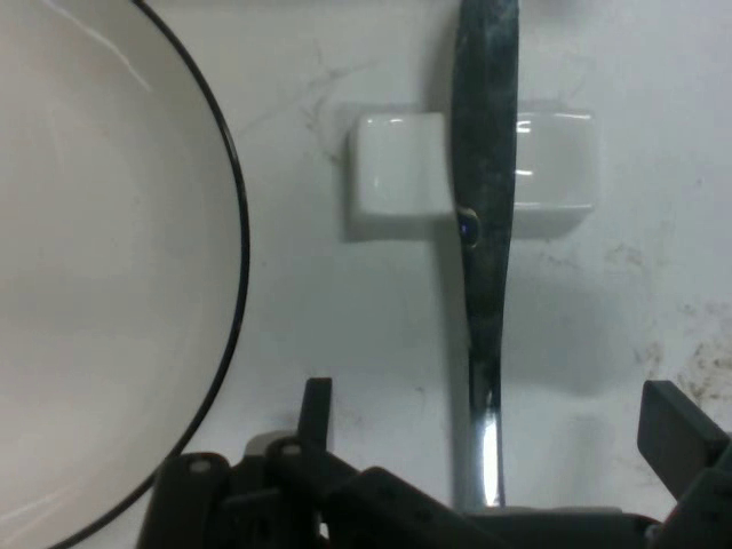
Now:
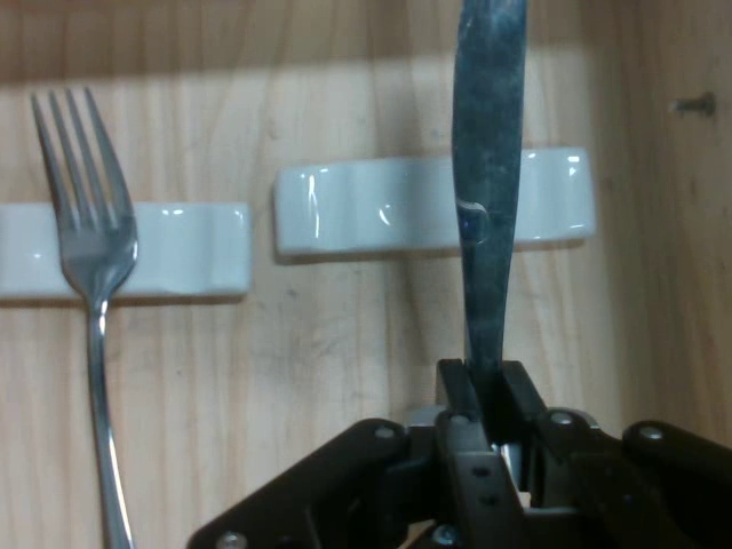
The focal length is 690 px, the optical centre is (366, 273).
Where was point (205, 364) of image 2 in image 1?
out of view
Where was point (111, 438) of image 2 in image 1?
out of view
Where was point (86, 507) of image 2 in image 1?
out of view
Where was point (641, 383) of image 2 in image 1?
out of view
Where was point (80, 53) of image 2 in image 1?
out of view
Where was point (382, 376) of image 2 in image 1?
out of view
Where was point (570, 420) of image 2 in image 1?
on the gripper
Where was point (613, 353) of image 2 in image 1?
out of view
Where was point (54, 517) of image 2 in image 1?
out of view
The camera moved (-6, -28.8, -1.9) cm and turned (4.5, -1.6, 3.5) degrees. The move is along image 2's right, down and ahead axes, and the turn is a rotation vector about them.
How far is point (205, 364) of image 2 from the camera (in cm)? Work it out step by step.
Same point in image 1: out of view, so can't triangulate
Depth ≈ 25.3 cm
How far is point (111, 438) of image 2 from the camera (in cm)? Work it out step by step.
Same point in image 1: out of view, so can't triangulate
Depth ≈ 24.8 cm
